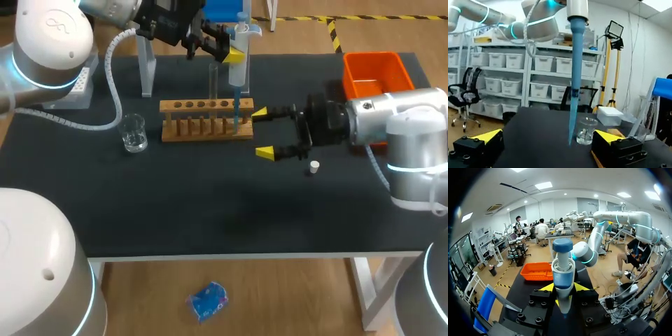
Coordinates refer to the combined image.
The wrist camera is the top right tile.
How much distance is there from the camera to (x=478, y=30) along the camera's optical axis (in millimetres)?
2203

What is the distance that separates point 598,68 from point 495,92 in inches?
71.80

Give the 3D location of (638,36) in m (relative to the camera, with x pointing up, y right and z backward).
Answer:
(1.094, 1.837, -2.357)

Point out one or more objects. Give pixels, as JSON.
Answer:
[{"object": "beaker", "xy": [586, 129]}]

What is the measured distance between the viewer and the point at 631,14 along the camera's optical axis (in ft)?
7.551

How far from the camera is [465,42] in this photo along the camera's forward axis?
1869 mm

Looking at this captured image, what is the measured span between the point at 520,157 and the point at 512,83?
1660mm

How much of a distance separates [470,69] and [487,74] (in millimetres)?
604

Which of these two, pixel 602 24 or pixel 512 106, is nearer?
pixel 512 106

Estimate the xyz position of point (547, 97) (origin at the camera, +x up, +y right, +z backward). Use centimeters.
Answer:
(-21.0, -19.1, -196.7)

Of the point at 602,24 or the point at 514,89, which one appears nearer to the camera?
the point at 514,89

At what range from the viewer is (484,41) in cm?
184.6

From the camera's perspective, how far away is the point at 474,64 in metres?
1.801

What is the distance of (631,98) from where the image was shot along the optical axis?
2462 mm

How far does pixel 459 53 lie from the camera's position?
1754 mm

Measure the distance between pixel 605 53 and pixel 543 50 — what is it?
1099 millimetres

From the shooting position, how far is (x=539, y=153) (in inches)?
12.52
